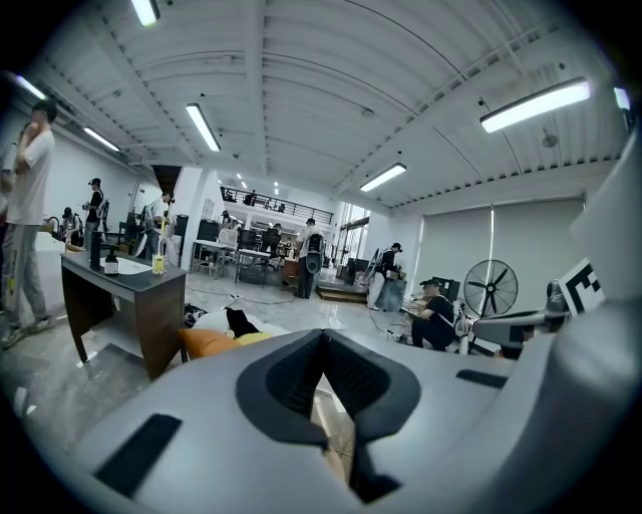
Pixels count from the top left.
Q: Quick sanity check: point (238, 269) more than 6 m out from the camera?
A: No.
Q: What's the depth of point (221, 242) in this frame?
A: 335.9 cm.
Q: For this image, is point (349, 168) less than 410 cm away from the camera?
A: Yes.
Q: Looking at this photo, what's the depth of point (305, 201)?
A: 517.1 cm.
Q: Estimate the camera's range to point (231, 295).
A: 234.1 cm.
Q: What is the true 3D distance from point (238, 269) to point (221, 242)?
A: 87.5 cm.
